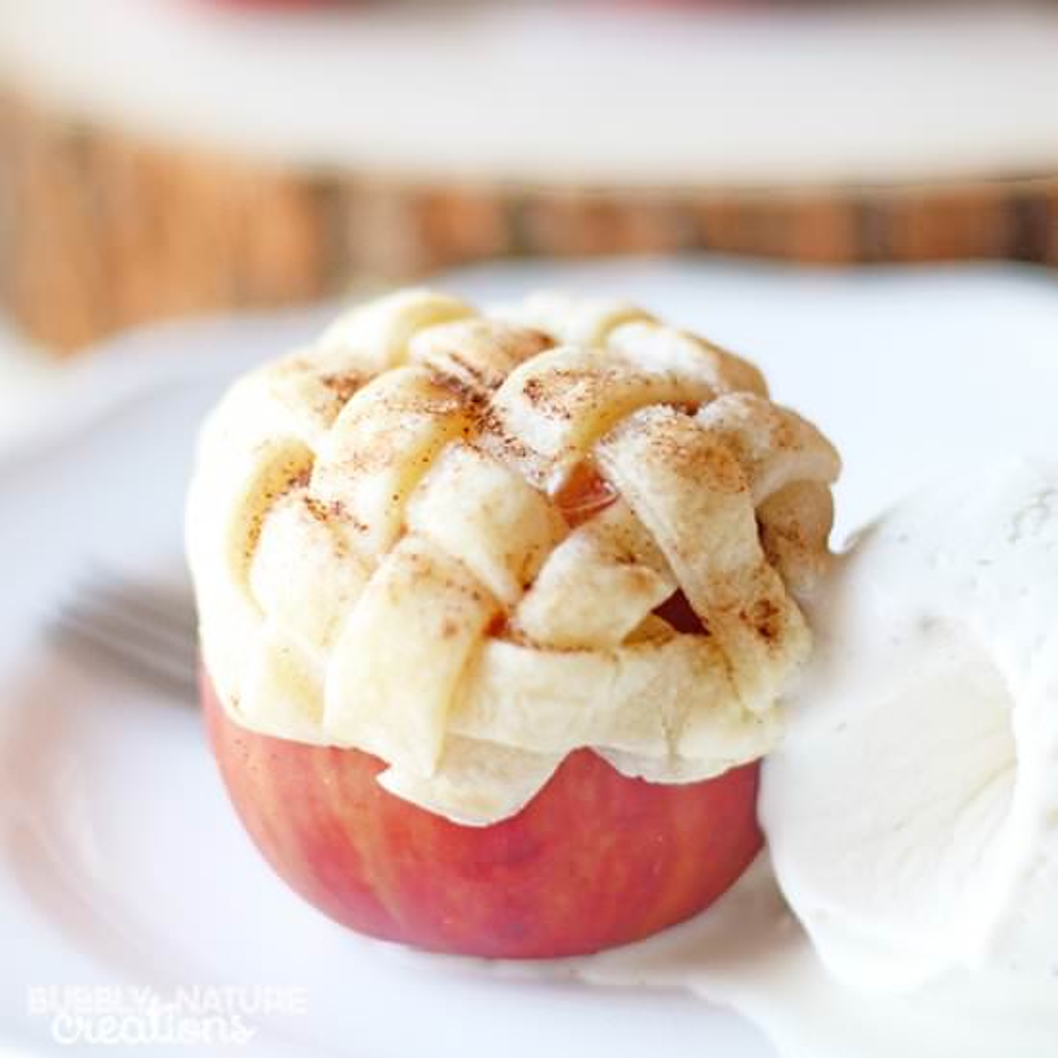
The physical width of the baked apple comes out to 78 mm.
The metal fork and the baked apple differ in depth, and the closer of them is the baked apple.
